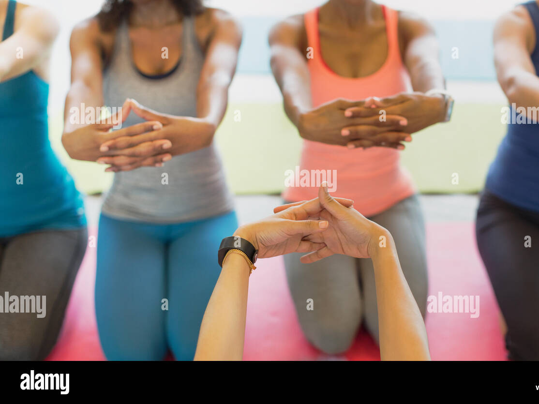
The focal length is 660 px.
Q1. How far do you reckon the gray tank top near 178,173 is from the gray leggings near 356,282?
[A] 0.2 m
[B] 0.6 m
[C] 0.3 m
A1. B

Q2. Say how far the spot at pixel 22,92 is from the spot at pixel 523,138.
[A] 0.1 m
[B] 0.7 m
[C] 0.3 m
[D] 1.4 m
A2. D

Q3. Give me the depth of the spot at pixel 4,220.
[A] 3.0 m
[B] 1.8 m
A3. B

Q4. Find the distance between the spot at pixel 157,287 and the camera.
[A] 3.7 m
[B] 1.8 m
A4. B

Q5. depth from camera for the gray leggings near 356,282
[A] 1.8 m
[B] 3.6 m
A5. A

